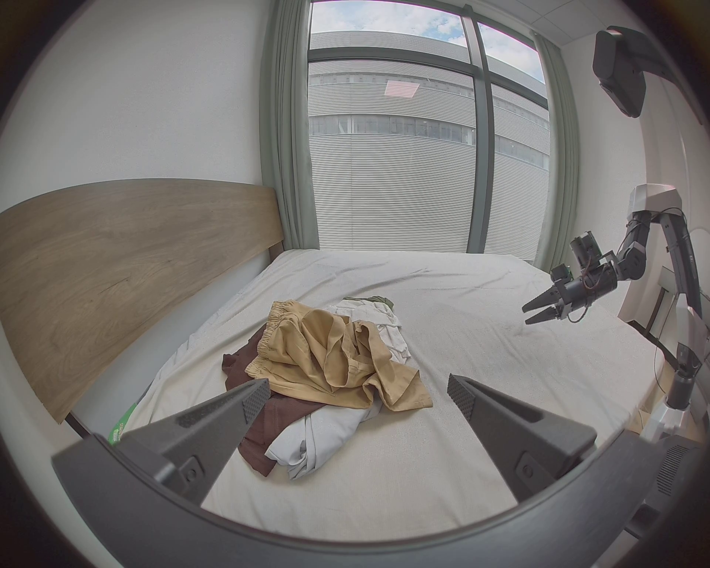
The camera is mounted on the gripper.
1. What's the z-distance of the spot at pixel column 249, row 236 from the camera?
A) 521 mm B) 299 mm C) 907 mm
C
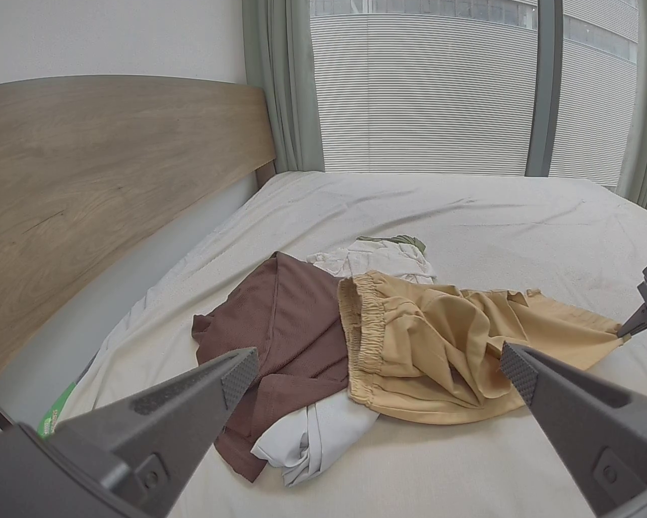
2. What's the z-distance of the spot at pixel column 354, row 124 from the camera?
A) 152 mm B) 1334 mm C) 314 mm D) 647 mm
B
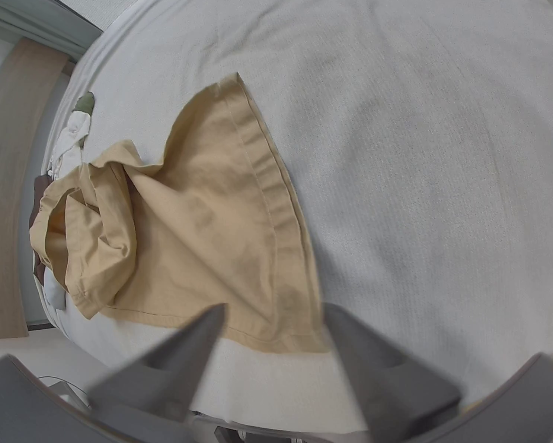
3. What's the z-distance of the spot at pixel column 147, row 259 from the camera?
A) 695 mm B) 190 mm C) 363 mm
B
